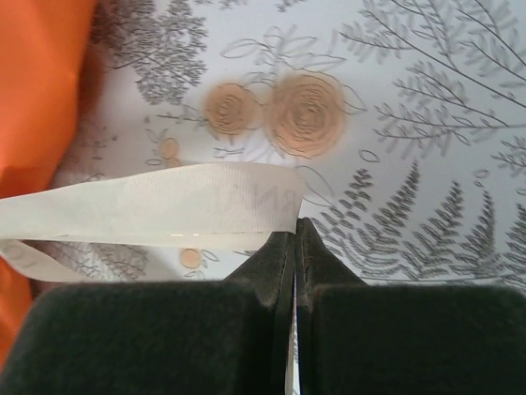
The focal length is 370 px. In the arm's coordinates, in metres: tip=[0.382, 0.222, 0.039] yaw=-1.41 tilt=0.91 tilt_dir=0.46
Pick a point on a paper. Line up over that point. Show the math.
Paper: pixel (459, 174)
Going straight down, the gripper lands at: (318, 217)
Offset right in the picture ≈ 0.061 m
Offset up in the picture ≈ 0.020 m
Picture right, in the arm's axes = (cos(yaw), sin(yaw)) = (cos(-1.41), sin(-1.41)) = (0.160, -0.987)
Picture up, in the arm's axes = (-sin(yaw), cos(yaw)) = (0.987, 0.160)
Move = offset right * picture right + offset up * picture up = 0.061 * (0.160, -0.987) + 0.020 * (0.987, 0.160) = (0.029, -0.057) m
New position = tip + move = (0.382, 0.222) + (0.029, -0.057) = (0.411, 0.165) m
Length of the move = sqrt(0.029^2 + (-0.057)^2) = 0.064 m
Already lined up (within 0.02 m)? 0.064 >= 0.02, so no
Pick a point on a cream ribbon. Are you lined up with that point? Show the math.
Cream ribbon: pixel (223, 205)
Going straight down, the gripper lands at: (318, 217)
Offset right in the picture ≈ -0.017 m
Offset up in the picture ≈ 0.010 m
Picture right, in the arm's axes = (cos(yaw), sin(yaw)) = (cos(-1.41), sin(-1.41)) = (0.160, -0.987)
Picture up, in the arm's axes = (-sin(yaw), cos(yaw)) = (0.987, 0.160)
Move = offset right * picture right + offset up * picture up = -0.017 * (0.160, -0.987) + 0.010 * (0.987, 0.160) = (0.007, 0.018) m
New position = tip + move = (0.382, 0.222) + (0.007, 0.018) = (0.389, 0.240) m
Length of the move = sqrt(0.007^2 + 0.018^2) = 0.019 m
Lined up (within 0.02 m)? 0.019 < 0.02, so yes
